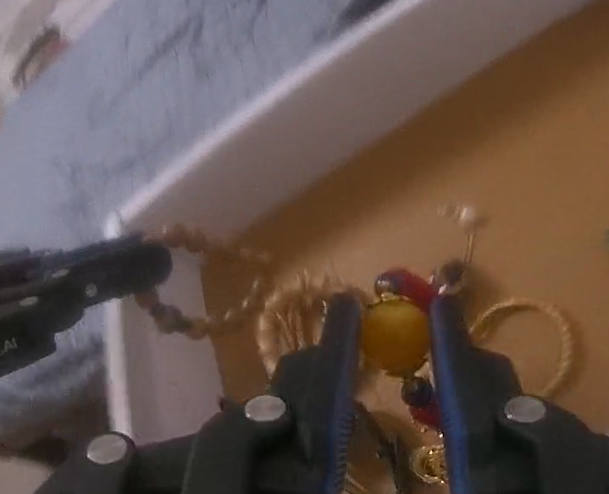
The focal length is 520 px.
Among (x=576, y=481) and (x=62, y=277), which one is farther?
(x=62, y=277)

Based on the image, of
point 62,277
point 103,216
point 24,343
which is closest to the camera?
point 24,343

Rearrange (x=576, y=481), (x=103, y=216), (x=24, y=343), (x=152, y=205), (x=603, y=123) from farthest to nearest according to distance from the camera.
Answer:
(x=103, y=216) → (x=152, y=205) → (x=603, y=123) → (x=24, y=343) → (x=576, y=481)

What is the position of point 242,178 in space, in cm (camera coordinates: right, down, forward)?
(-5.0, -5.4, 41.2)

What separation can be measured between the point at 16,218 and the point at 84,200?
1.551ft

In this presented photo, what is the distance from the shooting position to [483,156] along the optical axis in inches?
13.83

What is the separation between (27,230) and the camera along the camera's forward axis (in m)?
1.472

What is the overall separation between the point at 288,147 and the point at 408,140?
0.309ft

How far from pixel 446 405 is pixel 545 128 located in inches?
11.89

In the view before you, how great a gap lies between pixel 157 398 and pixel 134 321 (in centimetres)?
6.1

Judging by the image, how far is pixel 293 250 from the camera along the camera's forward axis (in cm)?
42.1

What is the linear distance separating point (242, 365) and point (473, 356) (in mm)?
327

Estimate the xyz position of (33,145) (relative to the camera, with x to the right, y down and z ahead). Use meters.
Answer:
(-1.041, -0.335, 1.767)

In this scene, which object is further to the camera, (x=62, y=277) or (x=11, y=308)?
(x=62, y=277)

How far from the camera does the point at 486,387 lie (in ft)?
0.291

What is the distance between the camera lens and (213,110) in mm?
1098

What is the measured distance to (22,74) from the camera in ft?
8.709

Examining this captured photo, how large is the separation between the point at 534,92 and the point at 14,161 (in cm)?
200.9

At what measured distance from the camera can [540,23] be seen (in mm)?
353

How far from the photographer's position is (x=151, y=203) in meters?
0.408

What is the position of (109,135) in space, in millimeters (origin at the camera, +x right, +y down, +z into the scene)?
(-555, -290, 1373)

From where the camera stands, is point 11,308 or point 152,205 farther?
point 152,205

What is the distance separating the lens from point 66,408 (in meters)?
1.270
